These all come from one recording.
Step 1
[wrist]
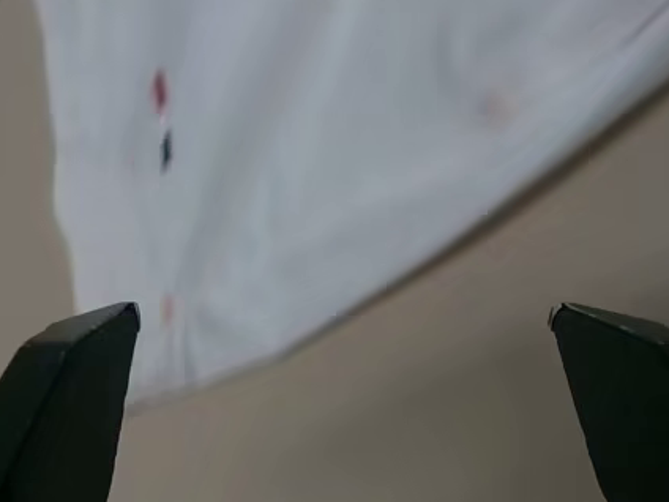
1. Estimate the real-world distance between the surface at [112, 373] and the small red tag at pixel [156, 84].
roughly 0.167 m
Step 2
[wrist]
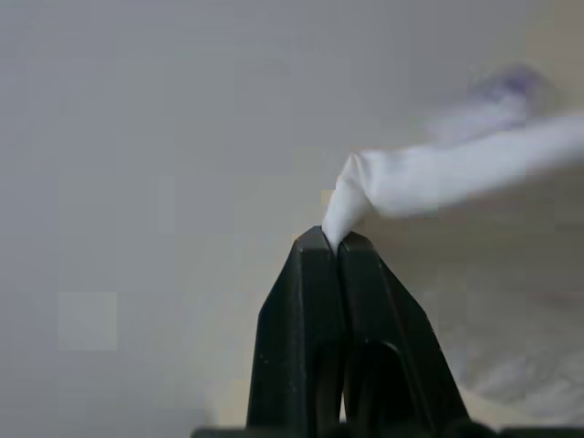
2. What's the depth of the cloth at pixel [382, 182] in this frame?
roughly 0.083 m
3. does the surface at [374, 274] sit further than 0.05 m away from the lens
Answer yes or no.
yes
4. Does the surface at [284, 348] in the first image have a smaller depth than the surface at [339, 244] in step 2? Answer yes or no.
no
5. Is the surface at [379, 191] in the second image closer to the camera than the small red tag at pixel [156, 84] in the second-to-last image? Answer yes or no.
yes
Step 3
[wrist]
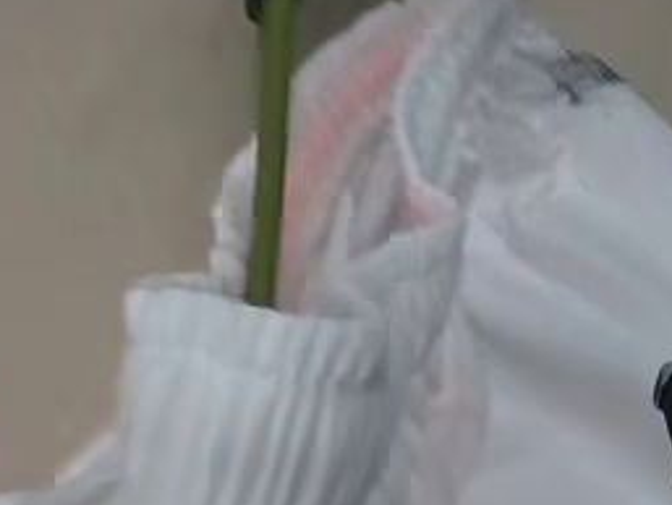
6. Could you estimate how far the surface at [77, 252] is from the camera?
roughly 0.338 m
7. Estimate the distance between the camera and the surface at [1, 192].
roughly 0.360 m
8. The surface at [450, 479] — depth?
roughly 0.269 m
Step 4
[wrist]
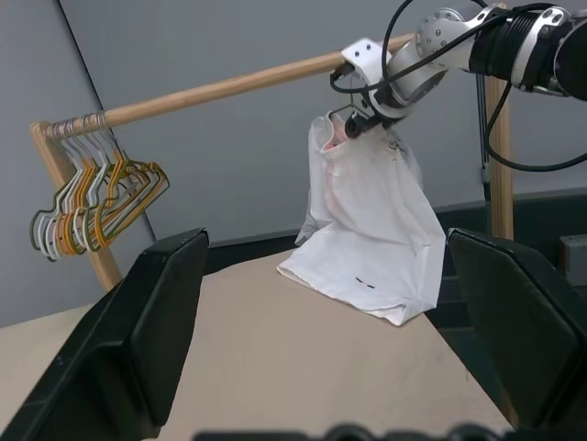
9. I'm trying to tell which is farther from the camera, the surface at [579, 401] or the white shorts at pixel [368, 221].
the white shorts at pixel [368, 221]
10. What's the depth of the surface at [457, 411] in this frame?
roughly 0.301 m
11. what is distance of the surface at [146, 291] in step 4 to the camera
roughly 0.066 m
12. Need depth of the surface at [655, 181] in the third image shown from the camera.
roughly 0.303 m
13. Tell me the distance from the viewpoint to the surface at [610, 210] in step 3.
roughly 0.303 m
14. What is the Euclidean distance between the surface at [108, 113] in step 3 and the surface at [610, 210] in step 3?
roughly 0.178 m
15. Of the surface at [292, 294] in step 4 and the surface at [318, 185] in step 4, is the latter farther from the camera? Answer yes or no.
yes
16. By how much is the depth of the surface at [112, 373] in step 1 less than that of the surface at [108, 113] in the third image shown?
0.285 m
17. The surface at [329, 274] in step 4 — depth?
roughly 0.556 m
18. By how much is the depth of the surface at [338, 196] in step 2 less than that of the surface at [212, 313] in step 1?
0.108 m
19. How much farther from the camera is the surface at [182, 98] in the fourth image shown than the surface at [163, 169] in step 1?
0.395 m
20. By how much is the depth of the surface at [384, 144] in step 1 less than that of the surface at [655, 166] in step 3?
0.125 m
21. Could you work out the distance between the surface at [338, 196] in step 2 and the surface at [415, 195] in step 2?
roughly 0.018 m
